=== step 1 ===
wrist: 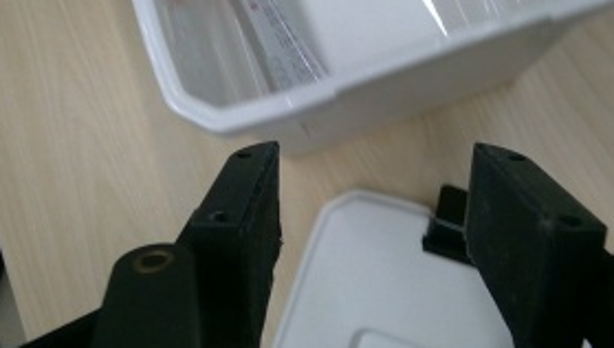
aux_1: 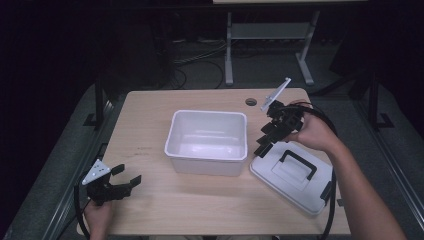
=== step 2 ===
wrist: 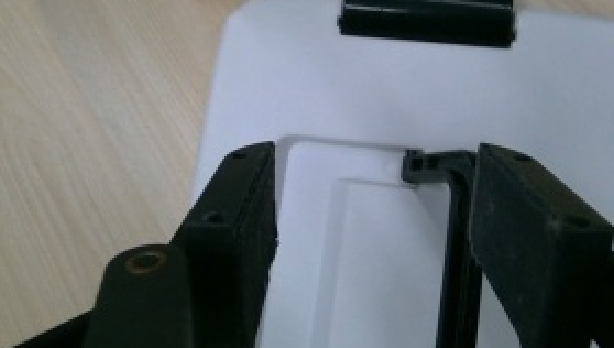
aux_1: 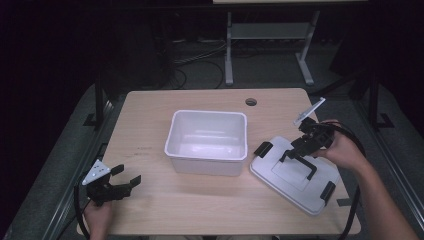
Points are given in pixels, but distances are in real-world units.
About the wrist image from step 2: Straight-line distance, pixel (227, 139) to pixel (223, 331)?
130 mm
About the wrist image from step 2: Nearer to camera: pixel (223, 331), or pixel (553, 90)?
pixel (223, 331)
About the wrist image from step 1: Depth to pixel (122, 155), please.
292 mm
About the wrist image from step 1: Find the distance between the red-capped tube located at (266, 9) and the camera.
267 mm
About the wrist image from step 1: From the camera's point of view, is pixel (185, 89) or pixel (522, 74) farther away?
pixel (522, 74)
